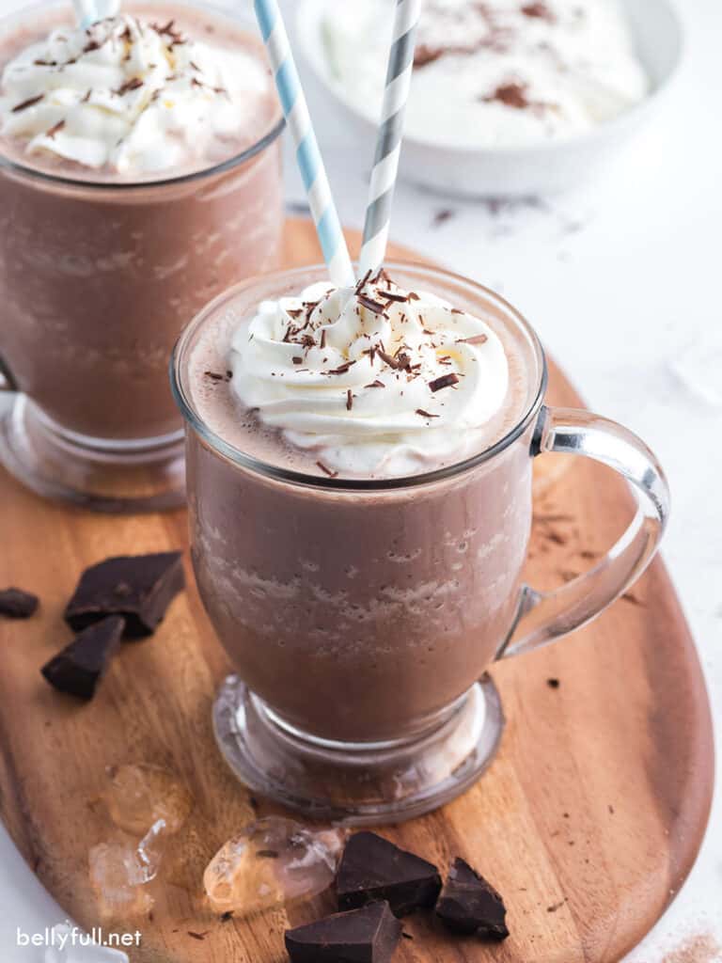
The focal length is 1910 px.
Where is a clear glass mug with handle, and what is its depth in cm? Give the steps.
Location: (384, 579)
Endpoints: (310, 811), (476, 287)
Size in the image = sqrt((476 - 310)^2 + (811 - 287)^2) = 550 px
Physical size: about 13.0 cm
Depth = focal length * physical size / size in the image = 1910 * 13.0 / 550 = 45.1 cm
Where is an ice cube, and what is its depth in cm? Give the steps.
Location: (272, 866)
Endpoints: (205, 888), (343, 842)
Size in the image = sqrt((343 - 205)^2 + (888 - 842)^2) = 145 px
Physical size: about 3.5 cm
Depth = focal length * physical size / size in the image = 1910 * 3.5 / 145 = 46.1 cm
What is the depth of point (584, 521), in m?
0.56
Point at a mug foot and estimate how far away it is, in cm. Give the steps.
Location: (357, 765)
Endpoints: (225, 756), (490, 762)
Size in the image = sqrt((490 - 225)^2 + (762 - 756)^2) = 265 px
Physical size: about 6.8 cm
Depth = focal length * physical size / size in the image = 1910 * 6.8 / 265 = 49.0 cm
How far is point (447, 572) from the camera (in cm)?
43.8
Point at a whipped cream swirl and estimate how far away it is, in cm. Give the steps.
Location: (371, 375)
Endpoints: (231, 358), (505, 395)
Size in the image = sqrt((505 - 231)^2 + (395 - 358)^2) = 276 px
Physical size: about 6.3 cm
Depth = focal length * physical size / size in the image = 1910 * 6.3 / 276 = 43.6 cm
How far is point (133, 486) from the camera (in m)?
0.58
